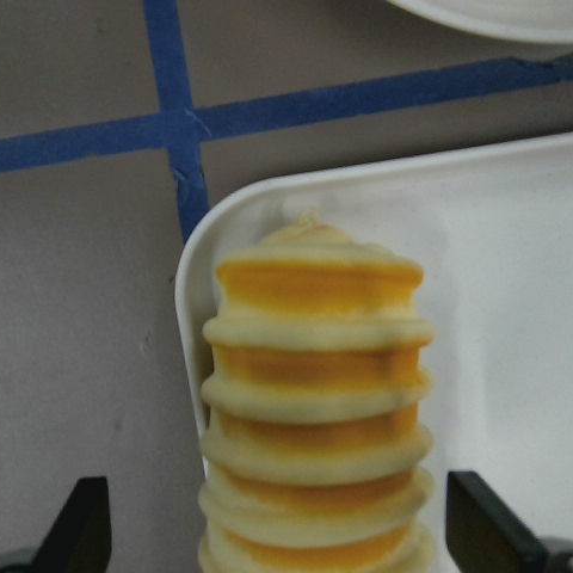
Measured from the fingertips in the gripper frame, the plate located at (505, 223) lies seven centimetres to the right, eight centimetres up and two centimetres forward.
